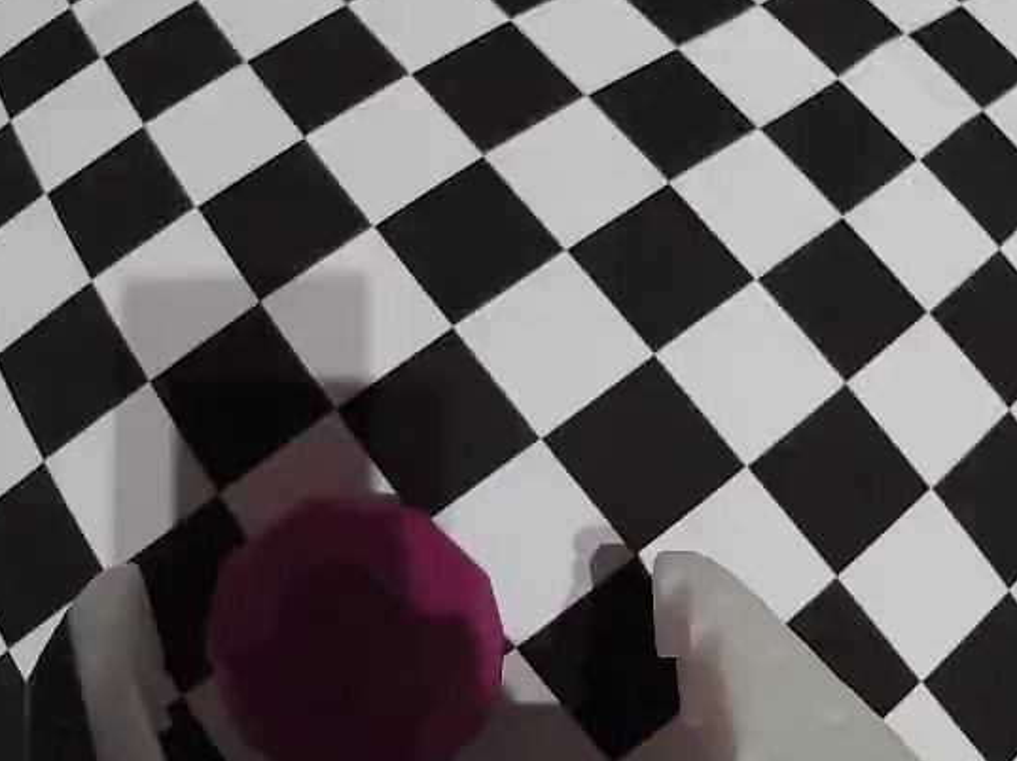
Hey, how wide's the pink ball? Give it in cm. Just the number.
3.2

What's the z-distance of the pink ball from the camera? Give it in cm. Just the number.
10.6

